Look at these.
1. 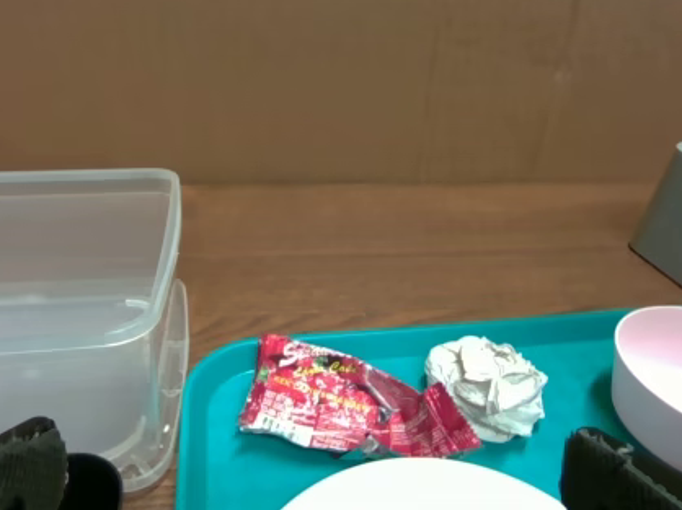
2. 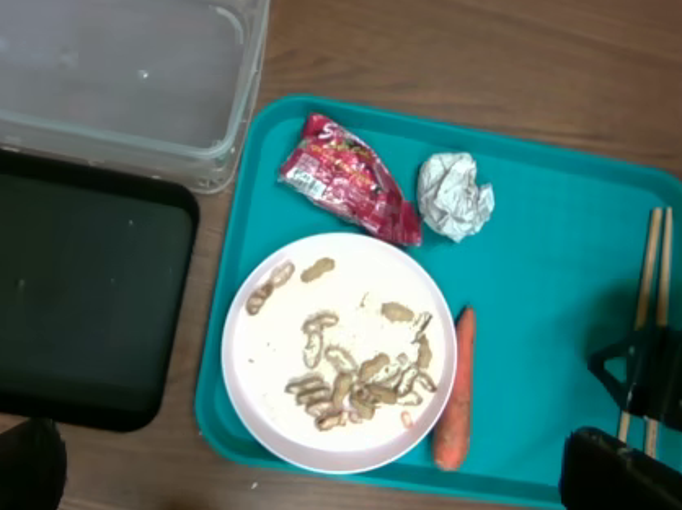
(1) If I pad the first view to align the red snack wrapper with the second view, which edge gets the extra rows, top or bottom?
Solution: bottom
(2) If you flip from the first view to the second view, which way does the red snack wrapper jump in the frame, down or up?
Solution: up
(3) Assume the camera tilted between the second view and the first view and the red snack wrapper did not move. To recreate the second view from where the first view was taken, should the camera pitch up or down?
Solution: down
